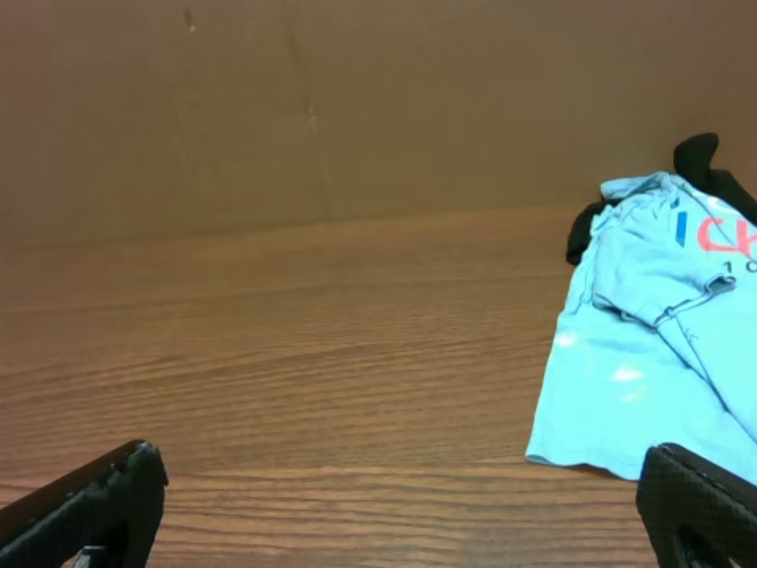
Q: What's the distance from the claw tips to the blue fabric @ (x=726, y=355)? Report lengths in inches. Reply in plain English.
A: From the end effector fingertips to the blue fabric @ (x=726, y=355) it is 12.4 inches.
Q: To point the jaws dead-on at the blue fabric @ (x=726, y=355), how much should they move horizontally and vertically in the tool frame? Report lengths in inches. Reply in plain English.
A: To center the blue fabric @ (x=726, y=355) on the tool axis, the gripper moves 8.3 inches to the right and 4.3 inches down.
